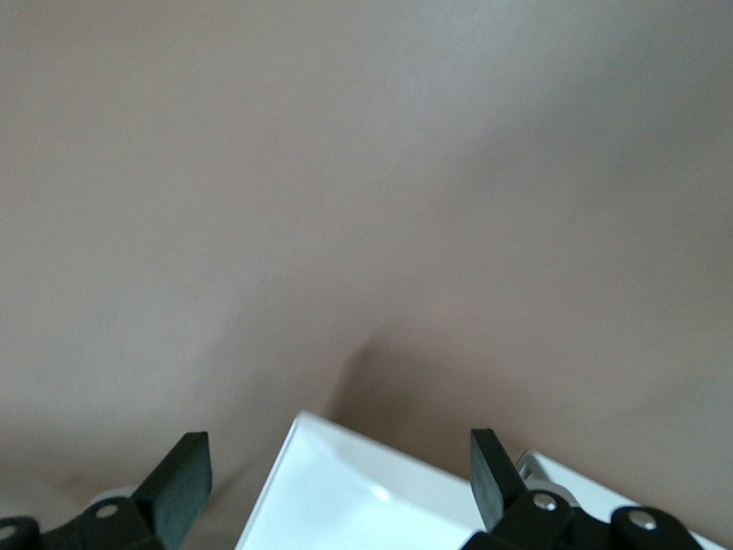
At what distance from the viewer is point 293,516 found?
335 mm

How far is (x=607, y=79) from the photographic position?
0.350 m

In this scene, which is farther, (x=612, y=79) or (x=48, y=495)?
(x=48, y=495)

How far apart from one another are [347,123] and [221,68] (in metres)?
0.109

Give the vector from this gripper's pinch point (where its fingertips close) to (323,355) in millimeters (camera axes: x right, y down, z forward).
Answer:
(-30, 10, 230)

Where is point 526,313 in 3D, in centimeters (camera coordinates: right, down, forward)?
(13.7, 3.2, 38.7)

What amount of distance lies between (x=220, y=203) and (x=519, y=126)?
25.3 cm

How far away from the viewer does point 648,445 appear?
41.0 centimetres

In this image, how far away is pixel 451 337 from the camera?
0.391m

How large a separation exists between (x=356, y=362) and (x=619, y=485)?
0.278 metres

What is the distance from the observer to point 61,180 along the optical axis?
14.40 inches

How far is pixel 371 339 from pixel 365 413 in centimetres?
7.0

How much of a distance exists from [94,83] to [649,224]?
0.472 metres

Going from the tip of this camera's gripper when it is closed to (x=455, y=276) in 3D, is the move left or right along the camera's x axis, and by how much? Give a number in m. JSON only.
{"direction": "right", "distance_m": 0.085}

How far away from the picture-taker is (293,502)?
0.332 metres

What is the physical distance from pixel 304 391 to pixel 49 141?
0.298 meters

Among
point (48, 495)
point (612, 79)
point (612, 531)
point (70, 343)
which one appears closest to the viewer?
point (612, 531)

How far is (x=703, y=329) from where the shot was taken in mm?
389

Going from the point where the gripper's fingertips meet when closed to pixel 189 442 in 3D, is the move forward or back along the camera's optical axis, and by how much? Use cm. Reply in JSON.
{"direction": "back", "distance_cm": 2.5}

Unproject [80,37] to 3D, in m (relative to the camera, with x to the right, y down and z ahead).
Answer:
(-0.228, -0.189, 0.346)

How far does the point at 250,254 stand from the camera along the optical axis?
377mm

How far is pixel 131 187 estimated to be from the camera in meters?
0.367

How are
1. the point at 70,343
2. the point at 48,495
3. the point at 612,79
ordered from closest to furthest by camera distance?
the point at 612,79, the point at 70,343, the point at 48,495

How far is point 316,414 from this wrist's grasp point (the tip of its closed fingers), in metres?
0.252

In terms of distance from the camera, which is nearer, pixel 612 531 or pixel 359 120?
pixel 612 531

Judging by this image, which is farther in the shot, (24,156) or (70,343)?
(70,343)

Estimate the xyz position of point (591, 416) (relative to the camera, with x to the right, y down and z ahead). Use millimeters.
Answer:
(205, 129, 405)
